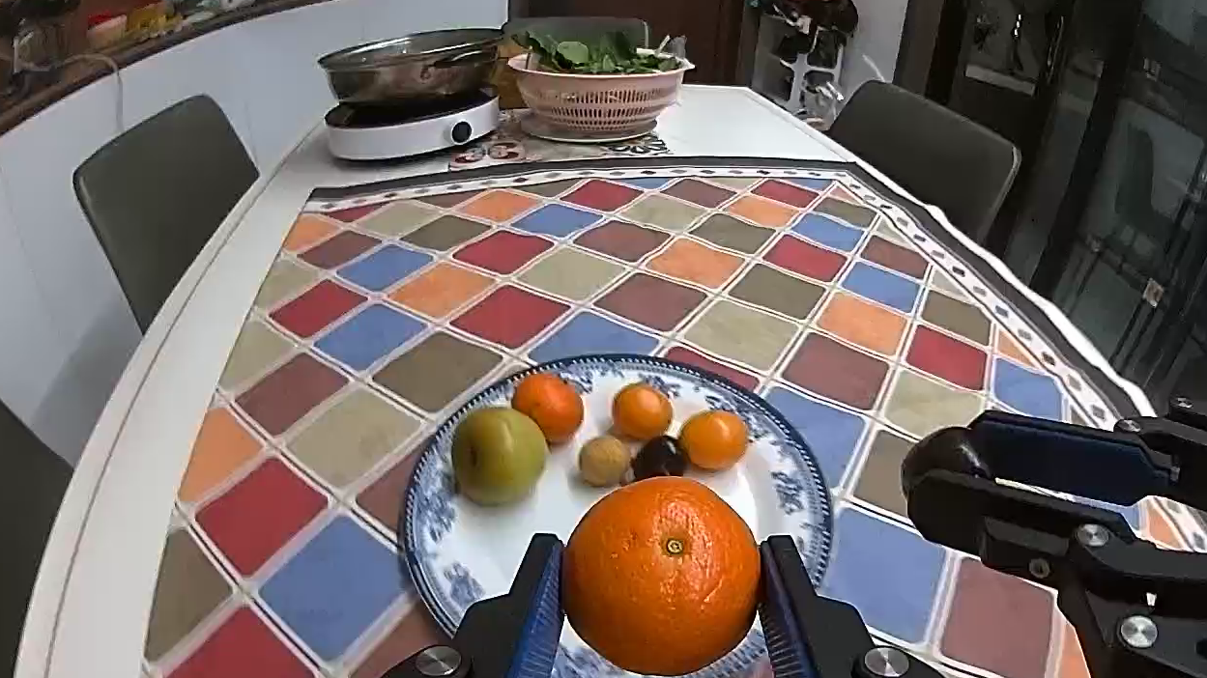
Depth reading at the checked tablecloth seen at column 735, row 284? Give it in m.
0.478 m
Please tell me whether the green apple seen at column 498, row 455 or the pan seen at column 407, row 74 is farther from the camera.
The pan
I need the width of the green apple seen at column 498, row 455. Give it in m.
0.048 m
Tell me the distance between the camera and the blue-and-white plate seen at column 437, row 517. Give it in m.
0.275 m
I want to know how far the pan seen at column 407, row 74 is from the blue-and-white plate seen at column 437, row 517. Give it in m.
0.581 m
